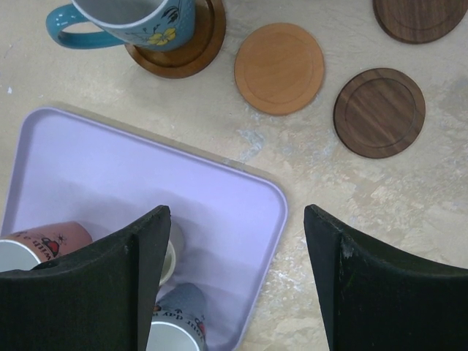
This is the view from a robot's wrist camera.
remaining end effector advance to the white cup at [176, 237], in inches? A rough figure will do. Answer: 2 inches
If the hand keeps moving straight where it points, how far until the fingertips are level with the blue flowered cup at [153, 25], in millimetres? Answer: 128 millimetres
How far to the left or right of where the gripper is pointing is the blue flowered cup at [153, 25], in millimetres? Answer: left by 58 millimetres
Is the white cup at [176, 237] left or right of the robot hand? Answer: left
